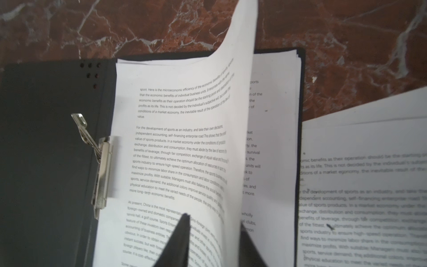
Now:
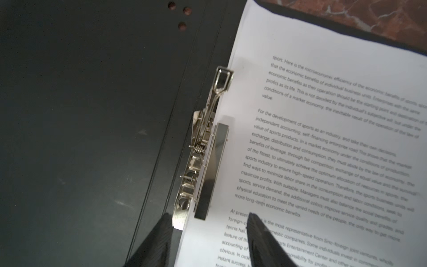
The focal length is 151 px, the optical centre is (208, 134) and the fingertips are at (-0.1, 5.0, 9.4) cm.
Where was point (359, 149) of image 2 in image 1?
[204, 133]
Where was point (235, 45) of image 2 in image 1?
[116, 89]
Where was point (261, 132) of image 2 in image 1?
[141, 141]
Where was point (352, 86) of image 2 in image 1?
[194, 89]
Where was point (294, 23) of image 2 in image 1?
[150, 63]
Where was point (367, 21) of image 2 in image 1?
[209, 42]
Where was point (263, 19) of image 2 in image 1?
[128, 68]
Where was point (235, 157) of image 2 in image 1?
[126, 163]
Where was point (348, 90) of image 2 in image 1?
[192, 93]
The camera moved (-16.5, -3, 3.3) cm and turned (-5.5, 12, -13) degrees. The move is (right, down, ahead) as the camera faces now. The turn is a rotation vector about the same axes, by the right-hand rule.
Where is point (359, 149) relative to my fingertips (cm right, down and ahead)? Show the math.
Same point in image 1: (204, 133)
Lens distortion: small
Corrected for the turn = (204, 133) rotated by (5.5, -12, 13) degrees = (174, 114)
Shift in x = 174 − 359 = -185 px
Pixels from centre = 174 − 208 = -34 px
Depth = (focal length × move right − pixels from centre × move ahead) ÷ shift = (151 × (-16.5) − (-34) × 3.3) ÷ (-185) = (-2491.5 − (-112.2)) ÷ (-185) = -2379.3 ÷ (-185) = 12.9 cm
Right of the camera = (x − centre x) × depth ÷ focal length = (359 − 208) × 12.9 ÷ 151 = 12.9 cm
Down from the camera = (y − centre y) × depth ÷ focal length = (149 − 134) × 12.9 ÷ 151 = 1.3 cm
Offset = (right, down, depth) − fingertips = (12.9, 1.3, 12.9) − (-0.1, 5.0, 9.4) = (13.0, -3.7, 3.5) cm
If I closed now, would that point be between the fingertips? no
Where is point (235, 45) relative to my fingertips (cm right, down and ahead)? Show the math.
Same point in image 1: (116, 89)
Lens distortion: small
Corrected for the turn = (116, 89) rotated by (5.5, -12, 13) degrees = (78, 35)
Shift in x = 78 − 235 = -157 px
Pixels from centre = 78 − 208 = -130 px
Depth = (focal length × move right − pixels from centre × move ahead) ÷ shift = (151 × (-16.5) − (-130) × 3.3) ÷ (-157) = (-2491.5 − (-429)) ÷ (-157) = -2062.5 ÷ (-157) = 13.1 cm
Right of the camera ≈ 2.4 cm
Down from the camera ≈ -7.3 cm
Offset = (right, down, depth) − fingertips = (2.4, -7.3, 13.1) − (-0.1, 5.0, 9.4) = (2.5, -12.3, 3.7) cm
If I closed now, would that point be between the fingertips? no
